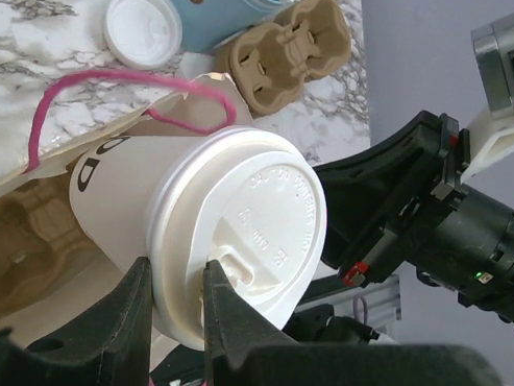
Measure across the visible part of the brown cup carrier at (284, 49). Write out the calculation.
True size ≈ 9.0 cm
Edges: (268, 23), (305, 81)
Size in pixels = √((305 - 268)² + (81 - 23)²) = 69 px
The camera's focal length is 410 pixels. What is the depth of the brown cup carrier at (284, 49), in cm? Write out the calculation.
Distance = focal length · true size / size in pixels = 410 · 9.0 / 69 = 53.5 cm
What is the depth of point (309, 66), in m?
0.583
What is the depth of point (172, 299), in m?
0.103
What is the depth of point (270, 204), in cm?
15.5
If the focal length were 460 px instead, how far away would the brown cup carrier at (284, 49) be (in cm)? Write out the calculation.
Distance = focal length · true size / size in pixels = 460 · 9.0 / 69 = 60.0 cm
